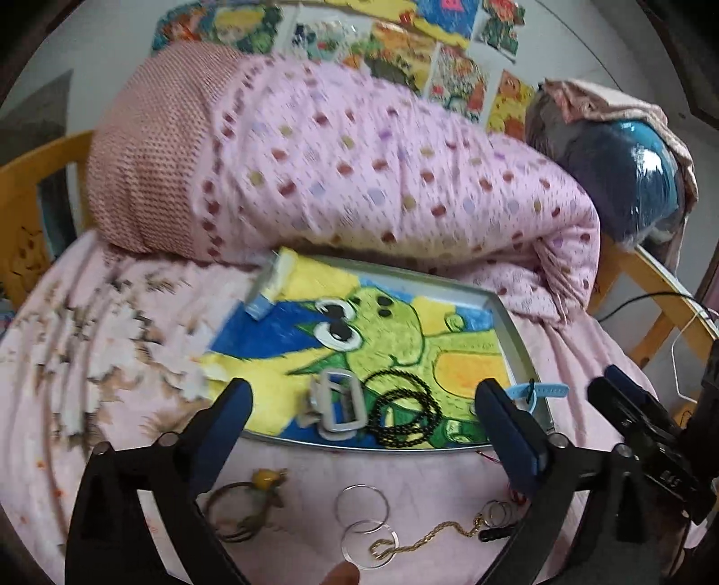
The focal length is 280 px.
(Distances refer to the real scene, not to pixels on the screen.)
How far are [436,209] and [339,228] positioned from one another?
0.404ft

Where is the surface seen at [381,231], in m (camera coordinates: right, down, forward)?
(0.025, -0.088, 0.328)

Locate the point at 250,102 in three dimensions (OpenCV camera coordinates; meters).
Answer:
(-0.146, -0.264, 0.271)

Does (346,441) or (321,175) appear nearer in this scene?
(346,441)

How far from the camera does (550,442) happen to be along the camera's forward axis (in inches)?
2.43

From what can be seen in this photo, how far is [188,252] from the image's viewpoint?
33.1 centimetres

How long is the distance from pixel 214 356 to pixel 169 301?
0.508 feet

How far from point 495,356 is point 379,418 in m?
0.20

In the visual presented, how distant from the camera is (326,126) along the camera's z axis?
1.006 feet

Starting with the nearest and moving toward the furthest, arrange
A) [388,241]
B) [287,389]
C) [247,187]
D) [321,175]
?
[287,389] → [247,187] → [321,175] → [388,241]

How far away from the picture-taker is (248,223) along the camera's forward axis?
1.002 feet

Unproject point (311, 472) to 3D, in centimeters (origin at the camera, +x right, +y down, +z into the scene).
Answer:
(-4.1, 13.8, 19.3)

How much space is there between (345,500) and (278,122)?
1.348 ft

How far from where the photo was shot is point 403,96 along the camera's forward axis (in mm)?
366

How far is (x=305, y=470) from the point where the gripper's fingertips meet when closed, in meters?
0.13

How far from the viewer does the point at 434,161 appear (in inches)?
12.71

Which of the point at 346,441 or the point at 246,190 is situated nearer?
the point at 346,441

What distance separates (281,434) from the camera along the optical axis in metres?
0.21

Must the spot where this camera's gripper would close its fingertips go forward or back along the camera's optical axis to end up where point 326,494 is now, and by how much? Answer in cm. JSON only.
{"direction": "forward", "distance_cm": 5.0}

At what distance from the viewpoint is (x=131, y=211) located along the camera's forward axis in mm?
264

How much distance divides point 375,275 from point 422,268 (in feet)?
0.26

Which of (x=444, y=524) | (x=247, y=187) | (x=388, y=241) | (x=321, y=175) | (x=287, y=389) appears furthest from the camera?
(x=388, y=241)

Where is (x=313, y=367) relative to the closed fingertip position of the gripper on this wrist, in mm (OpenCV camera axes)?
(-49, 31, 147)

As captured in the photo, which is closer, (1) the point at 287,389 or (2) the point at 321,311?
(1) the point at 287,389

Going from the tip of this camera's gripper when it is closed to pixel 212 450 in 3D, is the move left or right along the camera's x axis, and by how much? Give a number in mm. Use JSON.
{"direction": "left", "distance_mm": 47}

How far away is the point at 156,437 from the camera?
16.8cm

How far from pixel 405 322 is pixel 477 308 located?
14.1 centimetres
